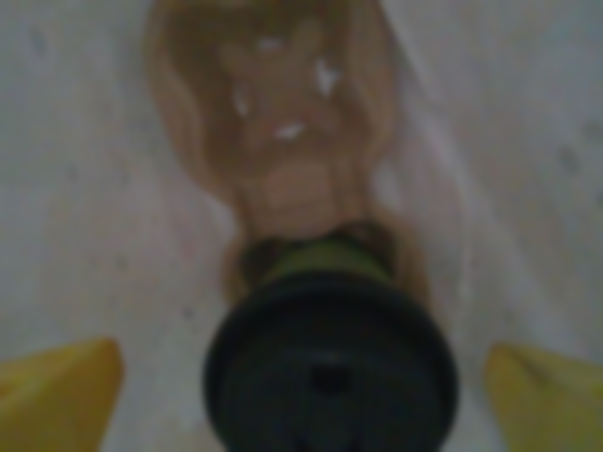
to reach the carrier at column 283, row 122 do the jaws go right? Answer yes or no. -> no
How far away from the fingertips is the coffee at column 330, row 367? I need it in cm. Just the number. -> 2
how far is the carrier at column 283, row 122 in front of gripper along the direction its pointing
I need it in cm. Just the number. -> 15
